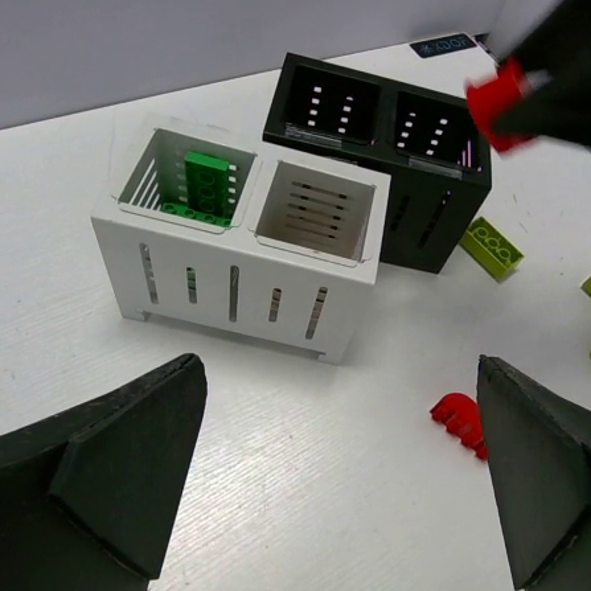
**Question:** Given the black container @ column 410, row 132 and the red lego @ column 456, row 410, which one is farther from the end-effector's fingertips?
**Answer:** black container

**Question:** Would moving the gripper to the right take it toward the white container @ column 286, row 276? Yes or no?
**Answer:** No.

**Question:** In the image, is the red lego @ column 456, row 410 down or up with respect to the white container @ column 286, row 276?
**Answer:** down

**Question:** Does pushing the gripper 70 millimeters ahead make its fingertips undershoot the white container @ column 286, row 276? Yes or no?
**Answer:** Yes.

